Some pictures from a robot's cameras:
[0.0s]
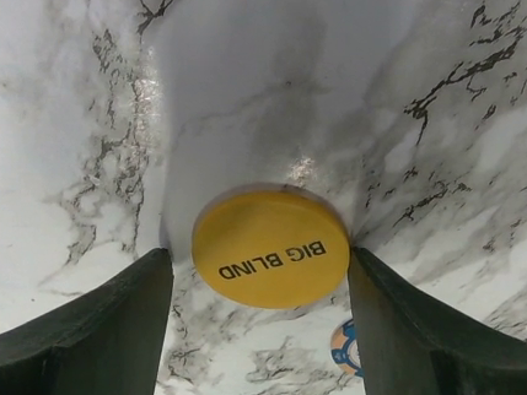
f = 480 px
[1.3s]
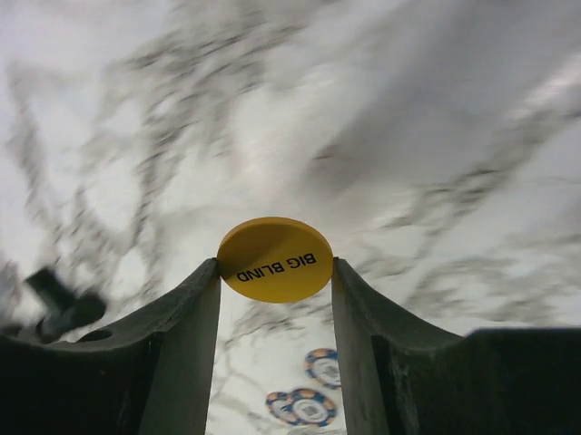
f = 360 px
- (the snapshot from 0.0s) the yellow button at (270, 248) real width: 5 cm
